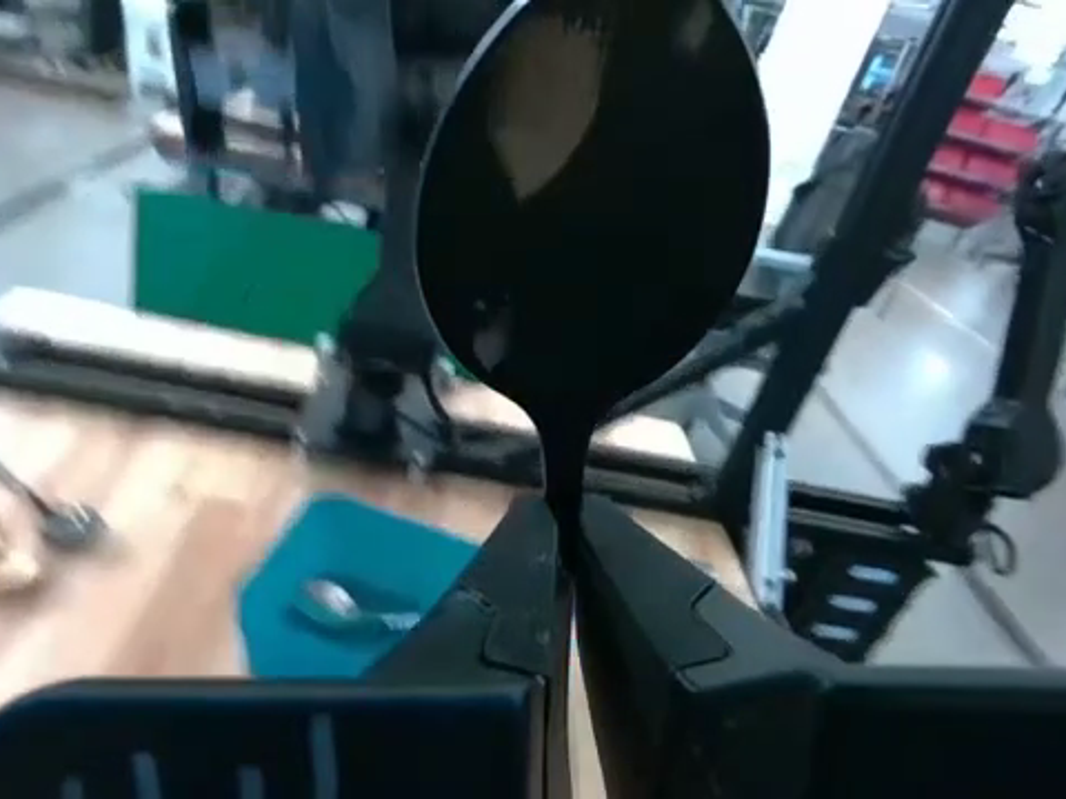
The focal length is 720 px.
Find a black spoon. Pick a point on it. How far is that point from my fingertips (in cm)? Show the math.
Where the fingertips would meet: at (562, 531), depth ≈ 11.0 cm
Black spoon: at (591, 198), depth ≈ 9.4 cm
Forward = object depth − fingertip depth = 9.4 − 11.0 = -1.6 cm
Right of the fingertips ≈ 0.2 cm
Down from the fingertips ≈ -4.6 cm
Distance = √(forward² + right² + down²) = √((-1.6)² + 0.2² + (-4.6)²) = 4.9 cm
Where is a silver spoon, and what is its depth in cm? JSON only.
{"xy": [74, 524], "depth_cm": 52.0}
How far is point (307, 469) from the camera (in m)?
0.654
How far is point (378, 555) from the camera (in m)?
0.534
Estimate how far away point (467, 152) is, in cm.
9.1
